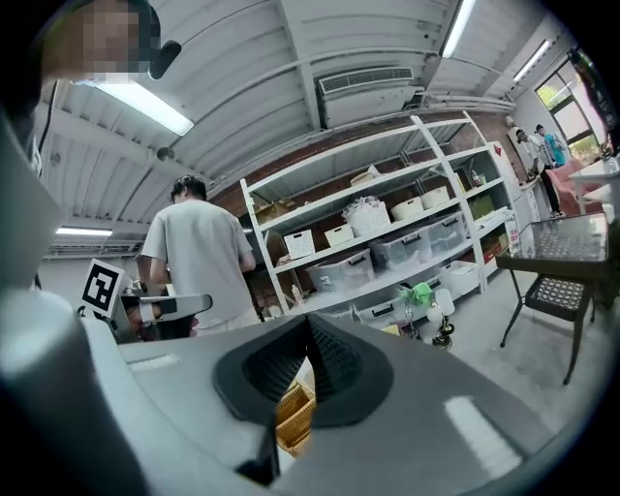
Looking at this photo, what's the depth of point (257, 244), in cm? 156.1 centimetres
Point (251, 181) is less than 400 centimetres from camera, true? yes
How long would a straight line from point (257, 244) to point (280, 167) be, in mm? 1201 millimetres
